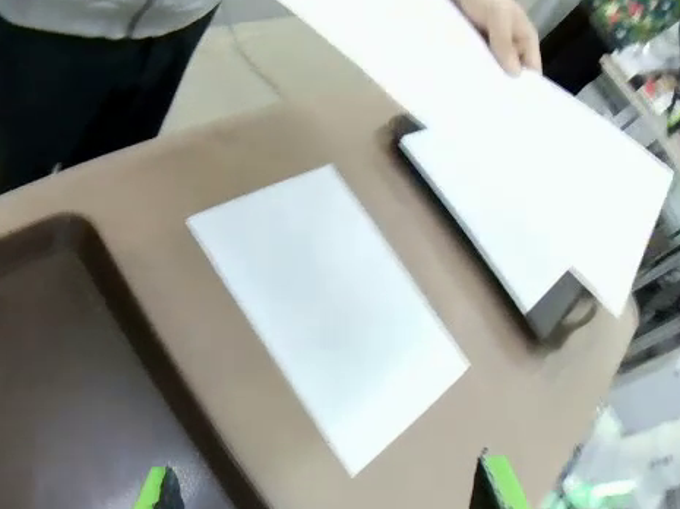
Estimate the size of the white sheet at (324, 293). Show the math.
Actual span ~ 29.8 cm
Endpoints: (257, 192), (411, 423)
Apparent span = sqrt((411 - 257)**2 + (423 - 192)**2) = 278 px
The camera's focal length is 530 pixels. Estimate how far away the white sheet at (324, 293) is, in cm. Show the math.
Distance from the camera = focal length * actual span / apparent span = 530 * 29.8 / 278 = 56.8 cm
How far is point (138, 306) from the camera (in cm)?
42.0
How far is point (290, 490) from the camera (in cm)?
45.1
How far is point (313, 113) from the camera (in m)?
0.66
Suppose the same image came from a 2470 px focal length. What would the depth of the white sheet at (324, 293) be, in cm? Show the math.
Distance from the camera = focal length * actual span / apparent span = 2470 * 29.8 / 278 = 264.8 cm
